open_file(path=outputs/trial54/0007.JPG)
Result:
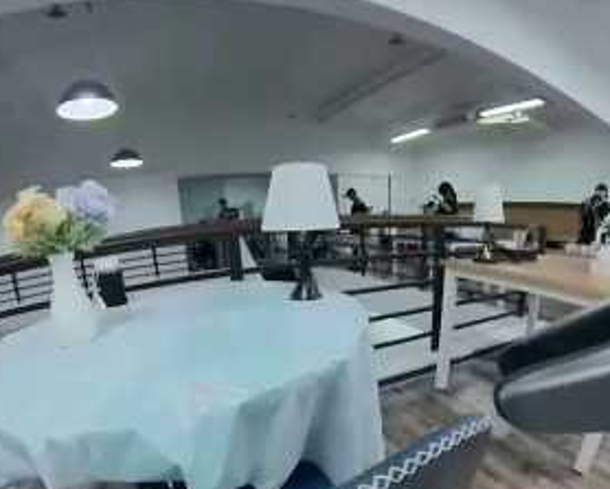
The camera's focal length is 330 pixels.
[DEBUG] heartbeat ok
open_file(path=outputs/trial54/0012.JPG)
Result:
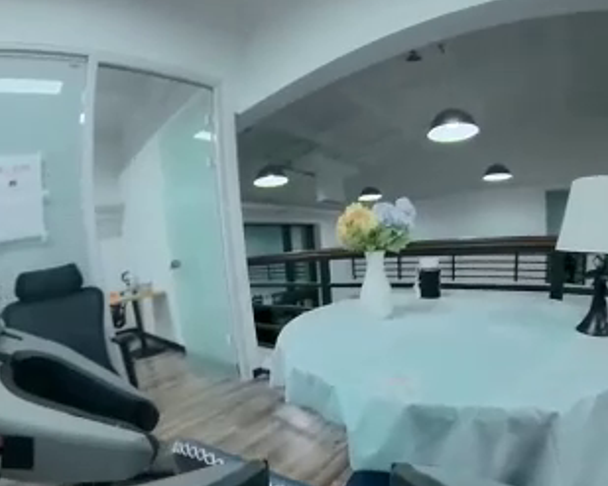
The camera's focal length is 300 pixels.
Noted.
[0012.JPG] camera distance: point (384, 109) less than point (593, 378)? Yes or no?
No
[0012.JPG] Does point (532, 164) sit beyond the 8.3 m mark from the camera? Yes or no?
No
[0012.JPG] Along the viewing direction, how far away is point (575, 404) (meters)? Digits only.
0.27
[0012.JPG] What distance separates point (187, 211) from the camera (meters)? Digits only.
2.62
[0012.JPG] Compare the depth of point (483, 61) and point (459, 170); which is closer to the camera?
point (483, 61)
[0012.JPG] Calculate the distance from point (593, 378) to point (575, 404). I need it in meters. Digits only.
0.09
